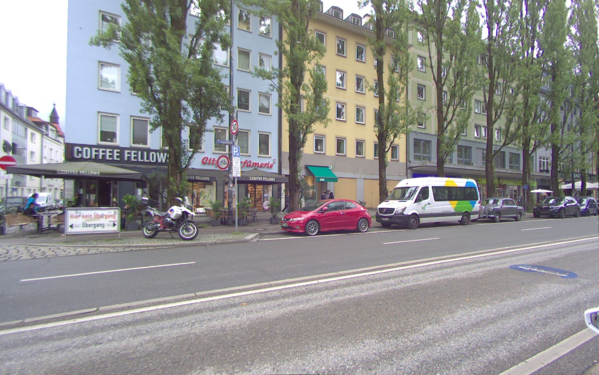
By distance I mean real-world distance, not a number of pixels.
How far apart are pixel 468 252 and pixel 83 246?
10.4 meters

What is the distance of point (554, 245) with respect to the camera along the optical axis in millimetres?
8238

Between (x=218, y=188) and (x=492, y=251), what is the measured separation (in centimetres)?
1781

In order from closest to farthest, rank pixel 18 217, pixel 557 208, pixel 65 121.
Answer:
pixel 18 217 < pixel 65 121 < pixel 557 208

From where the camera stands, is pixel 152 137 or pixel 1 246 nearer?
pixel 1 246

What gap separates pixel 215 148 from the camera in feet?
71.5

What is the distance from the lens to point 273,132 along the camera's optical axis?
78.6 feet

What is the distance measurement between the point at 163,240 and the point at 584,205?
33386 millimetres

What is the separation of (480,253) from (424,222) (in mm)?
10916

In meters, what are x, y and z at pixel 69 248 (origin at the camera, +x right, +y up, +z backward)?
(-6.56, -1.59, -8.67)

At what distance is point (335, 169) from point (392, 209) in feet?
39.9

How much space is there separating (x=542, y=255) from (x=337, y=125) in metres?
21.4

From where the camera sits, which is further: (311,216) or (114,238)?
(311,216)

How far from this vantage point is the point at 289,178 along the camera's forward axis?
17.9 m

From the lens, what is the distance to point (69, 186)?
17462 millimetres

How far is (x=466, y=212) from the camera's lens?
57.5 ft

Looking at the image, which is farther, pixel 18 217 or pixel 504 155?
pixel 504 155

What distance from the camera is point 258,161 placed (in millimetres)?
23349

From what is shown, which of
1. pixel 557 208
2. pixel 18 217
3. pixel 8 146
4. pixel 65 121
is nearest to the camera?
pixel 18 217

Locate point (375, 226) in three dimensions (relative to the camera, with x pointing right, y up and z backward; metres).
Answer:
(3.68, -1.76, -15.27)

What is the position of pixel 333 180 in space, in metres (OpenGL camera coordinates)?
(2.77, 0.79, -26.77)

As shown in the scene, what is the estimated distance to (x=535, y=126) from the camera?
86.3 ft

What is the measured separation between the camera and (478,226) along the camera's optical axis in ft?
48.7
